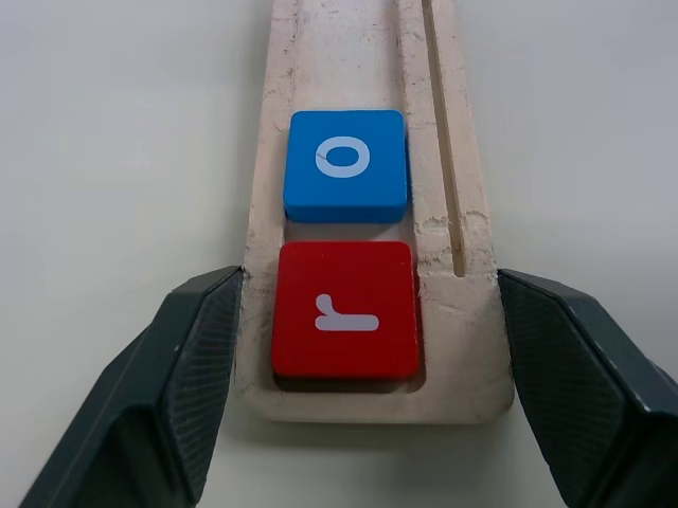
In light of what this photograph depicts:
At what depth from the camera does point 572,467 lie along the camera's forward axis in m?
0.068

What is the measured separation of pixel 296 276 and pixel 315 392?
2.5cm

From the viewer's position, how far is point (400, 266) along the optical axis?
0.094 metres

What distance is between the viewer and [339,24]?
0.451 feet

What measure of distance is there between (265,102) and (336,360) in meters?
0.081

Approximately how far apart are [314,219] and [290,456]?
57mm

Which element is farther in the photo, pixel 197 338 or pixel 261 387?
pixel 261 387

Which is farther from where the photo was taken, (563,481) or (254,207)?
(254,207)

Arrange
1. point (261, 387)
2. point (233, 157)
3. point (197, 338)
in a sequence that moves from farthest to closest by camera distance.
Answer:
point (233, 157) → point (261, 387) → point (197, 338)

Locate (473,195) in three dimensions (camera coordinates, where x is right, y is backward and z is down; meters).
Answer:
(0.033, -0.106, -0.016)

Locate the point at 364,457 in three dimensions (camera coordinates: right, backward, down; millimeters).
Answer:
(5, -97, 47)

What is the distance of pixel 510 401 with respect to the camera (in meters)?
0.087

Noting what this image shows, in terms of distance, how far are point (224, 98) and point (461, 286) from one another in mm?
101

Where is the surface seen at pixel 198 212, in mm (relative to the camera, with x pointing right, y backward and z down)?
(-42, -122, -13)

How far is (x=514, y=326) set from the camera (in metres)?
0.090

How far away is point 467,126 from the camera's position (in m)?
0.115

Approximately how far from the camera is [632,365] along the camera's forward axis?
6.2cm

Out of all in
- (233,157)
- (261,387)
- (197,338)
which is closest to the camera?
(197,338)

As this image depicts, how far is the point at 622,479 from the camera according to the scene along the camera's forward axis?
0.201 ft

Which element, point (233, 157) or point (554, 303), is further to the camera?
point (233, 157)

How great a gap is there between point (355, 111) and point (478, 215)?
0.044m

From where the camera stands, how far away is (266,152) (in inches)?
4.52
